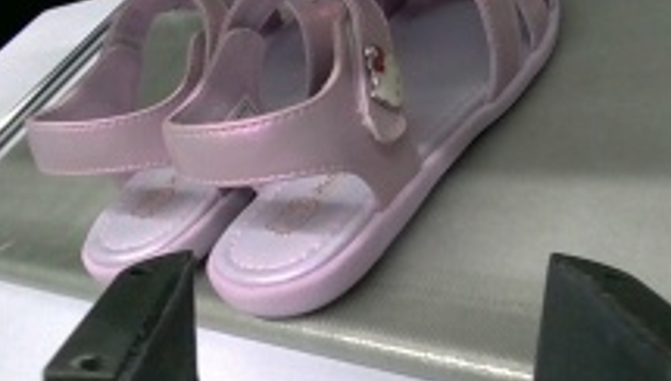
Looking through the camera, pixel (x=441, y=7) is about 27 cm away.
The camera is separated from pixel (x=241, y=223) by 21 cm.
Pixel (x=450, y=370) has a depth from the camera of 16 cm.
Taking depth into account, pixel (x=628, y=151) and pixel (x=241, y=223) are 11 cm apart.
